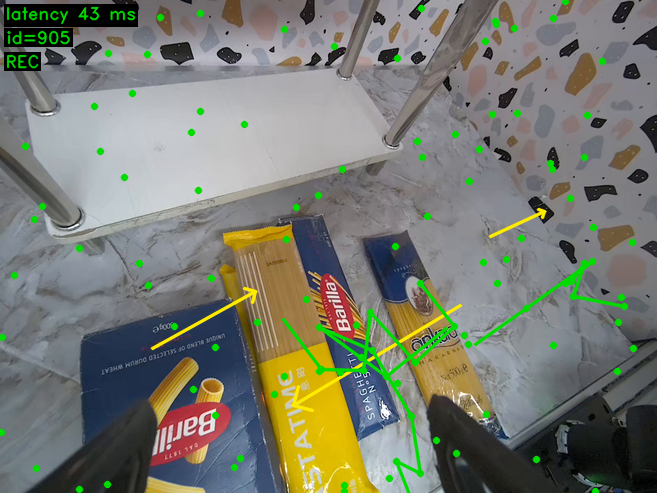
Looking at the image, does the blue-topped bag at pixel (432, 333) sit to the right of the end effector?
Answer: Yes
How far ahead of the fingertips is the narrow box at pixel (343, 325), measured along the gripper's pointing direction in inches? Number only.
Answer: 8
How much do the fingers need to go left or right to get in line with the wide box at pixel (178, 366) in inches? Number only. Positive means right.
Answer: -4
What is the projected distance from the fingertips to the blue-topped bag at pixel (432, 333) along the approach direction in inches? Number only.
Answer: 9
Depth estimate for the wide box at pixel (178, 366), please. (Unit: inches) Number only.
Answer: 10
